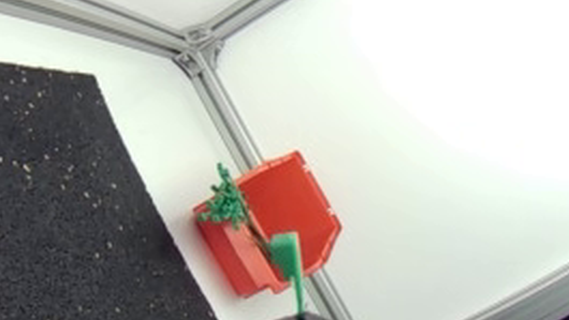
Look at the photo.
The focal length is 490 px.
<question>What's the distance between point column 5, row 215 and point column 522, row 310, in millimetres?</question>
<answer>Roughly 813 millimetres.</answer>
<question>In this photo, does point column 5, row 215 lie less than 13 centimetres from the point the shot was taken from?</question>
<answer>No</answer>
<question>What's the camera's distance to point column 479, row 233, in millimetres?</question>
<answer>It's about 816 millimetres away.</answer>
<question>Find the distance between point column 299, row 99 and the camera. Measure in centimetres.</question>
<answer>Roughly 88.4 centimetres.</answer>
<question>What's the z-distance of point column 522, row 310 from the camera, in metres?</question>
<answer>That's 0.770 metres.</answer>
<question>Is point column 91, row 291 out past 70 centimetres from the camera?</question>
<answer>No</answer>
